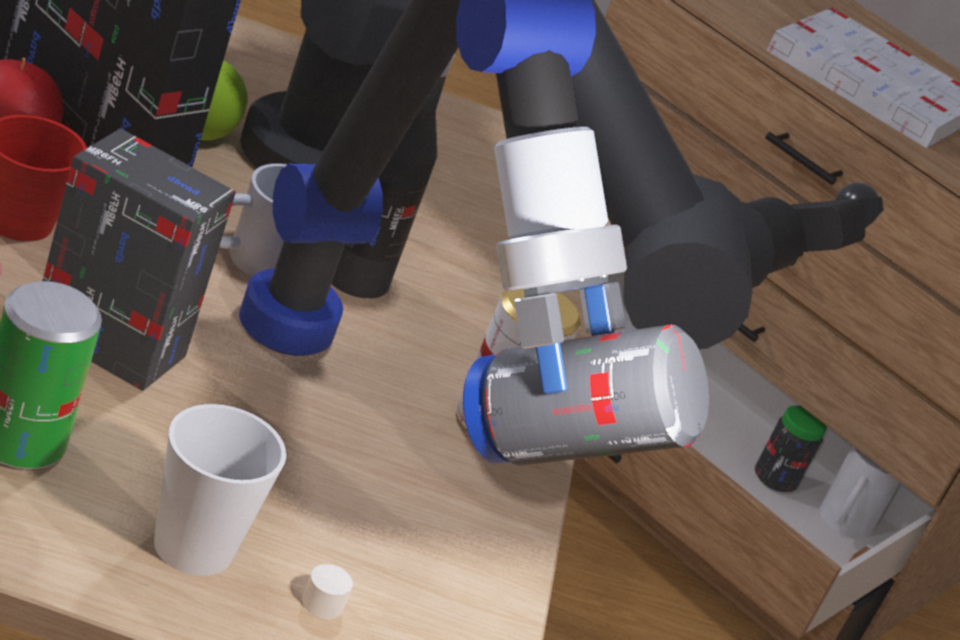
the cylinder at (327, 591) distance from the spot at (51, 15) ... 0.64 m.
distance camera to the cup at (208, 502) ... 1.35 m.
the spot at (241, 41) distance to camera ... 2.04 m.
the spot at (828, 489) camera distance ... 2.71 m.
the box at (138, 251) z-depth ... 1.48 m.
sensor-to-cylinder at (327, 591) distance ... 1.39 m.
